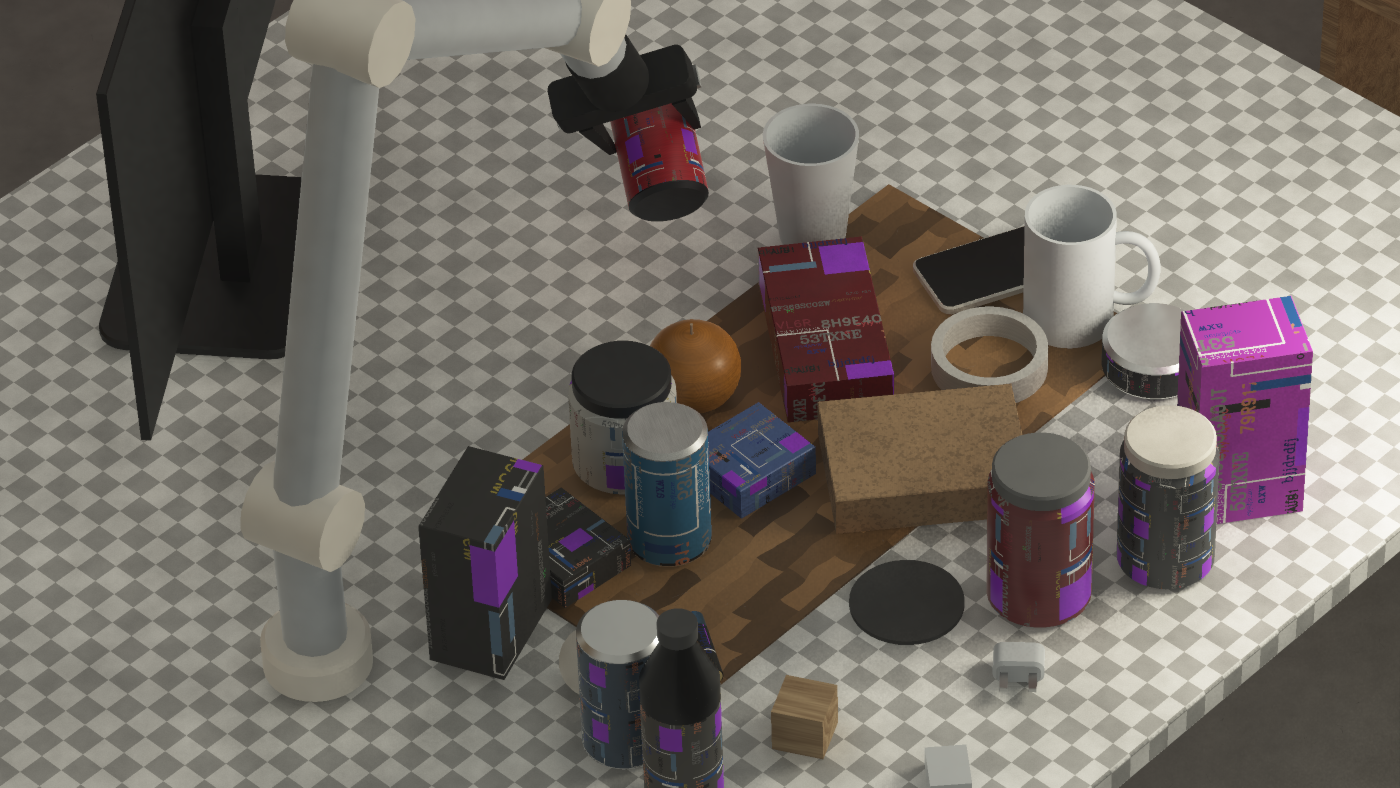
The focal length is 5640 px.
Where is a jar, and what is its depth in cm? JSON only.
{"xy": [1040, 530], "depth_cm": 426.4}
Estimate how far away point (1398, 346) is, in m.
4.566
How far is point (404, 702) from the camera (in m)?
4.303
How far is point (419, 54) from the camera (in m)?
4.106
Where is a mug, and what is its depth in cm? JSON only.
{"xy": [1076, 264], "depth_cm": 451.1}
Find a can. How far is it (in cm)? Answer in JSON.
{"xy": [667, 484], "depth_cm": 433.3}
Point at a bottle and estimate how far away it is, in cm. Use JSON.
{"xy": [680, 709], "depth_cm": 410.9}
